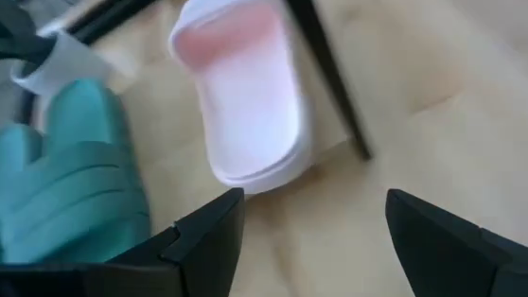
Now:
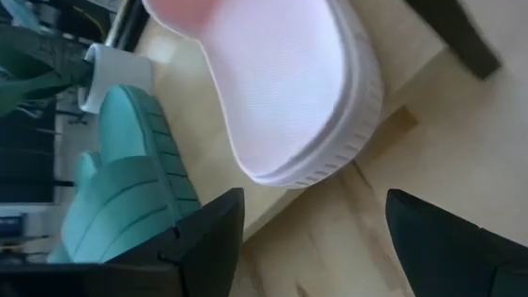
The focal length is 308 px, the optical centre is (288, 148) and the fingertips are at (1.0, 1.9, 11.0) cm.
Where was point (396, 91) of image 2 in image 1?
[318, 152]
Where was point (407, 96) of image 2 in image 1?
[323, 158]
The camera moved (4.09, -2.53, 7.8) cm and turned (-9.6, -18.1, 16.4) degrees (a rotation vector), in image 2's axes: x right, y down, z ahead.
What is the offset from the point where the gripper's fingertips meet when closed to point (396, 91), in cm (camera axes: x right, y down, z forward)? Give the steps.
In image 1: (318, 152)
Lens distortion: small
Corrected for the turn = (318, 152) rotated by (9.6, 18.1, -16.4) degrees = (415, 74)
Parallax in x = 415 - 396 = 19 px
Pixels from centre = 415 - 288 = 127 px
Depth = (focal length × move right - pixels from centre × move ahead) / parallax = (308 × 4.09 - 127 × 7.8) / 19 = (1259.72 - 990.6) / 19 = 269.12 / 19 = 14.2 cm
Right of the camera = (x - centre x) × depth / focal length = (396 - 288) × 14.2 / 308 = 5.0 cm
Down from the camera = (y - centre y) × depth / focal length = (91 - 148) × 14.2 / 308 = -2.6 cm
From the fingertips = (right, down, depth) - fingertips = (5.0, -2.6, 14.2) - (1.0, 1.9, 11.0) = (4.0, -4.5, 3.2) cm
Would closing now pinch that exact spot? no
